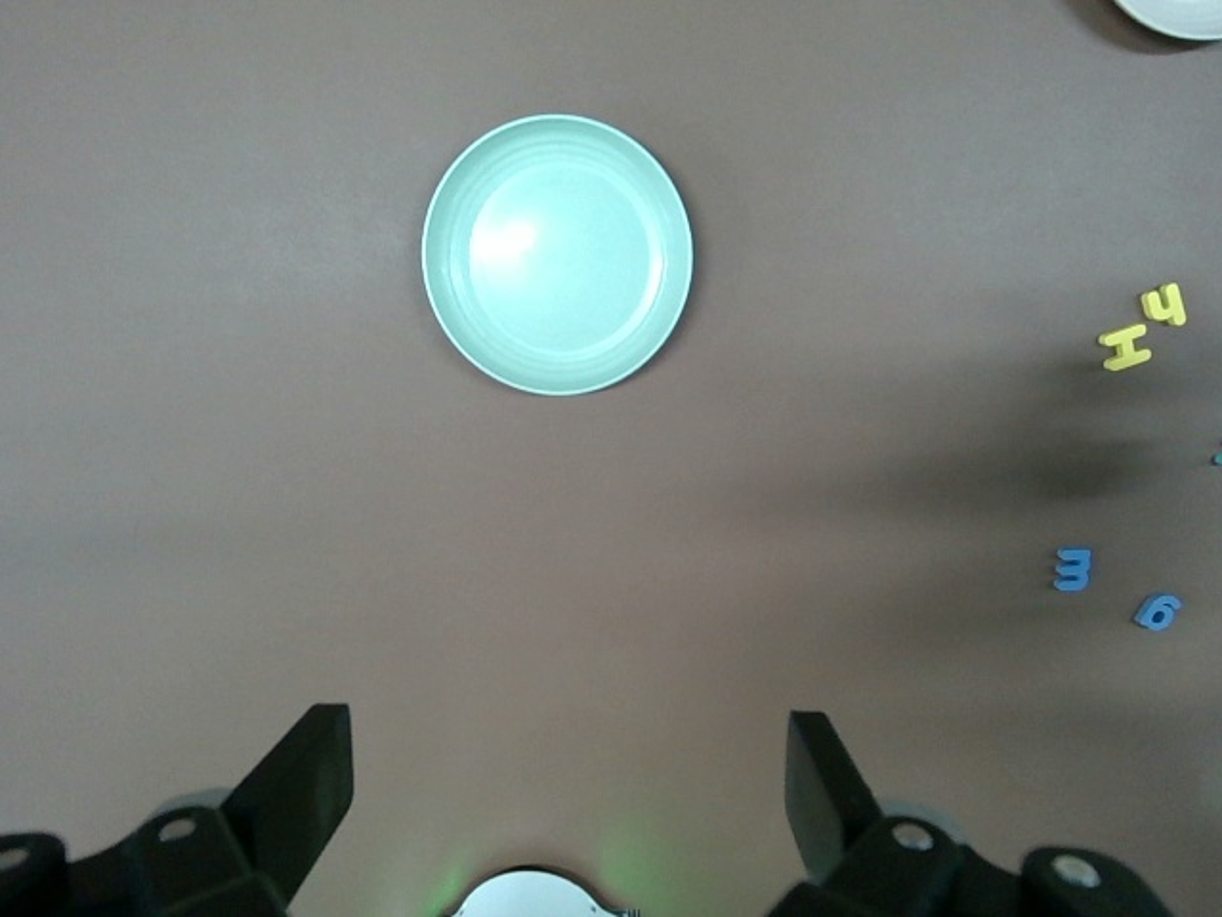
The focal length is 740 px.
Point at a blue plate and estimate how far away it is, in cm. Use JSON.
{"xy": [558, 230], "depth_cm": 55.9}
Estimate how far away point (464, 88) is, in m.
0.540
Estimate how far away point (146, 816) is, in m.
0.696
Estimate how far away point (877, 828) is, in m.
0.108
